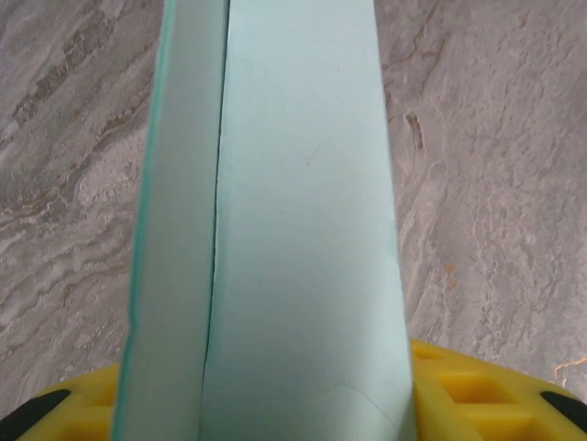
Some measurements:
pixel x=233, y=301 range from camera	6.6 centimeters
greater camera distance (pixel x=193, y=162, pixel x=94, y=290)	Pixel x=94, y=290
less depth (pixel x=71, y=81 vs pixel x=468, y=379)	Pixel x=468, y=379
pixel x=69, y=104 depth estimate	28.1 centimeters
